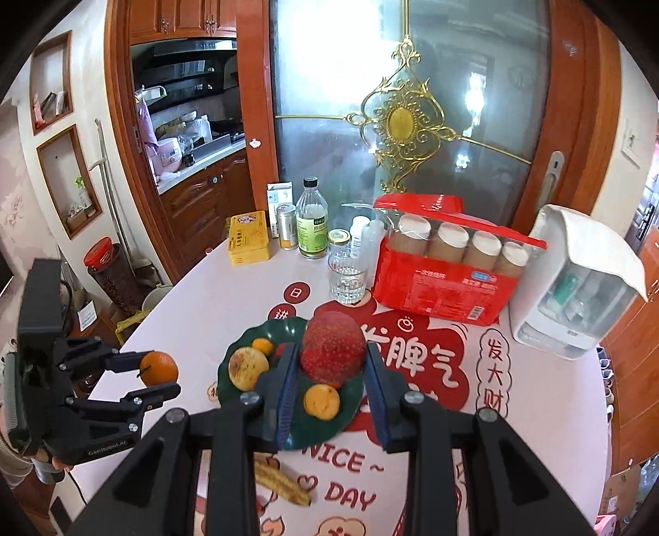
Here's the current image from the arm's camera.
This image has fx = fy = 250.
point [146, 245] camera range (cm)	118.0
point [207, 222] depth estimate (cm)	145.7
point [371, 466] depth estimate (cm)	29.9
